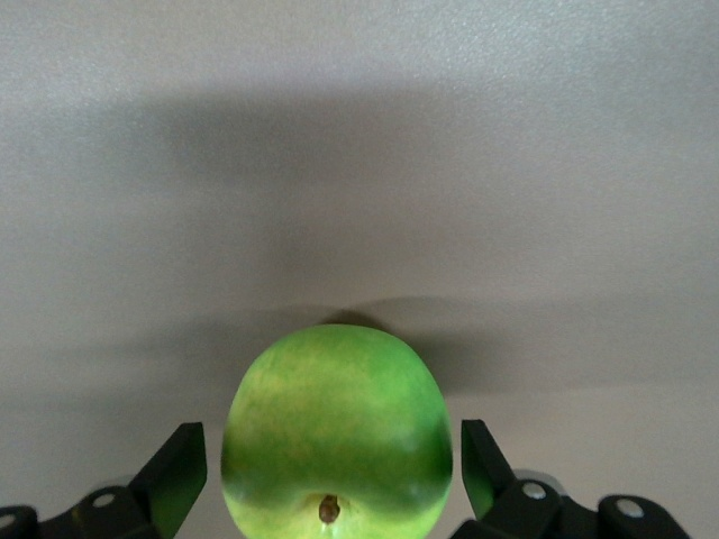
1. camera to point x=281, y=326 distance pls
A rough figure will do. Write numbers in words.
Eighteen centimetres.
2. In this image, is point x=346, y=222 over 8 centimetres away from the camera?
Yes.
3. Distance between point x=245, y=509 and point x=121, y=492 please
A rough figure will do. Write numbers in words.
Four centimetres.
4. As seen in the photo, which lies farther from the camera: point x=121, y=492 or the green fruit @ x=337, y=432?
The green fruit @ x=337, y=432.
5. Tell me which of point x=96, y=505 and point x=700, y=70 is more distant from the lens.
Point x=700, y=70.
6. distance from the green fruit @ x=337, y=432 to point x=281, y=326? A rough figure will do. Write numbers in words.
Seven centimetres.
